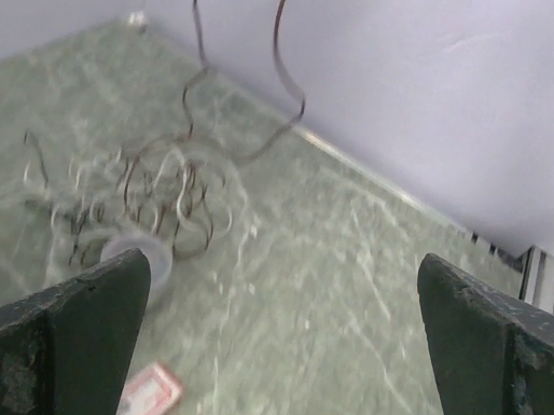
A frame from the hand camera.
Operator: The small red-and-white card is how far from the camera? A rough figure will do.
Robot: about 0.37 metres
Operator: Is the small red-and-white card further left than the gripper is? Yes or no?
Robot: yes
